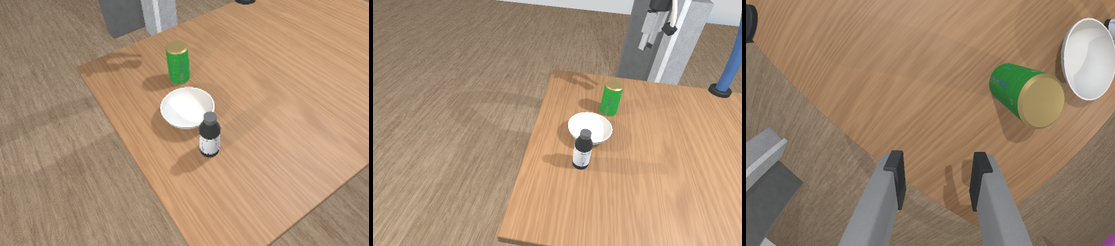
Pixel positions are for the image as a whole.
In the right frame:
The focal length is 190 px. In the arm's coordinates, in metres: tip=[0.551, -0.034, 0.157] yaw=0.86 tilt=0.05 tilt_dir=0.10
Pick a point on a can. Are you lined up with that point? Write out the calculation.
Can: pixel (1028, 94)
Going straight down, the gripper lands at: (934, 83)
Offset right in the picture ≈ 0.100 m
Offset up in the picture ≈ 0.015 m (as if seen from straight overhead; perspective puts the point's pixel below the landing spot)
Picture right, in the arm's axes = (cos(yaw), sin(yaw)) = (cos(0.86), sin(0.86)) = (0.652, 0.758)
Picture up, in the arm's axes = (-sin(yaw), cos(yaw)) = (-0.758, 0.652)
Move = offset right * picture right + offset up * picture up = 0.100 * (0.652, 0.758) + 0.015 * (-0.758, 0.652) = (0.054, 0.086) m
Target = tip + move = (0.551, -0.034) + (0.054, 0.086) = (0.605, 0.052) m
Length of the move = sqrt(0.054^2 + 0.086^2) = 0.102 m
Lined up (within 0.02 m)? 0.102 >= 0.02, so no
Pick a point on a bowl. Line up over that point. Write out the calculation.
Bowl: pixel (1088, 58)
Going straight down, the gripper lands at: (934, 83)
Offset right in the picture ≈ 0.302 m
Offset up in the picture ≈ 0.070 m
Picture right, in the arm's axes = (cos(yaw), sin(yaw)) = (cos(0.86), sin(0.86)) = (0.652, 0.758)
Picture up, in the arm's axes = (-sin(yaw), cos(yaw)) = (-0.758, 0.652)
Move = offset right * picture right + offset up * picture up = 0.302 * (0.652, 0.758) + 0.070 * (-0.758, 0.652) = (0.144, 0.275) m
Target = tip + move = (0.551, -0.034) + (0.144, 0.275) = (0.695, 0.241) m
Length of the move = sqrt(0.144^2 + 0.275^2) = 0.310 m
Already lined up (within 0.02 m)? 0.310 >= 0.02, so no
